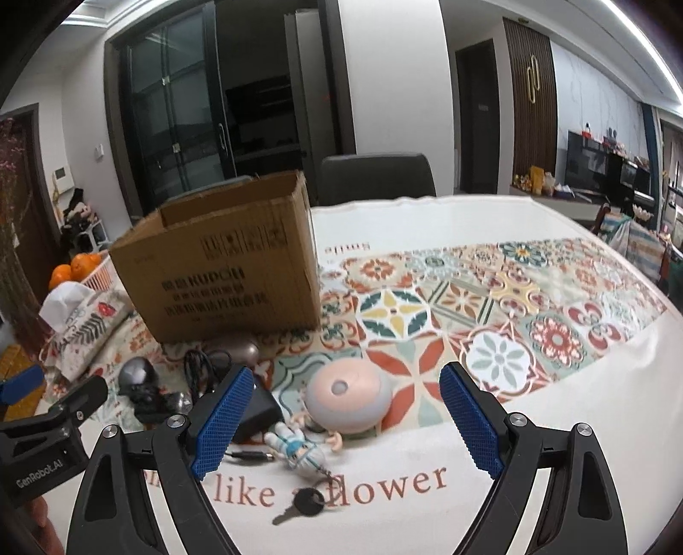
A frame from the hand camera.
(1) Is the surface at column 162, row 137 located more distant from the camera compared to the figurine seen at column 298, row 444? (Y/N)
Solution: Y.
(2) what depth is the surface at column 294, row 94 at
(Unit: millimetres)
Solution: Depth: 1244 mm.
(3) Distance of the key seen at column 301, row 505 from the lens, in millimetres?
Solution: The key seen at column 301, row 505 sits about 138 mm away.
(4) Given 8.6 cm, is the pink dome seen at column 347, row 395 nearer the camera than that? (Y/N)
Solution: N.
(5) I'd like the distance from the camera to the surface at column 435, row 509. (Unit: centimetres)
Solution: Maybe 12.9 cm.
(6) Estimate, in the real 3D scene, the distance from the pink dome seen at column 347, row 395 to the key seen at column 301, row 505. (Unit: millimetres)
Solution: The distance is about 92 mm.
